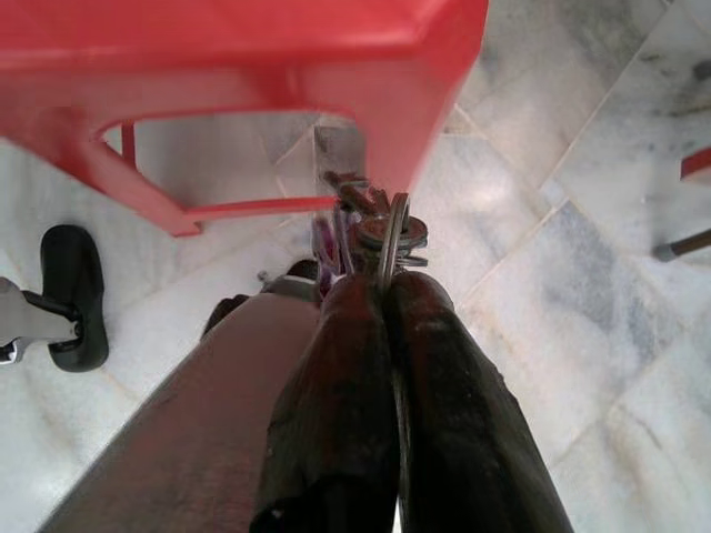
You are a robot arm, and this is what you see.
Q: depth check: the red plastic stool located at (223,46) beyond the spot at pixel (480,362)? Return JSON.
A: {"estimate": true}
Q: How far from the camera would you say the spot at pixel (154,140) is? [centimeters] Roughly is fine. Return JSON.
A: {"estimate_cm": 61}
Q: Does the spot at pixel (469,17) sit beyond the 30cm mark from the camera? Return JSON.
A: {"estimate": false}
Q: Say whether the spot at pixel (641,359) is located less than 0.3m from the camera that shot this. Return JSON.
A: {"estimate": false}
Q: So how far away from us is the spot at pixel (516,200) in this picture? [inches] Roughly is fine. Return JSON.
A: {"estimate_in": 26}
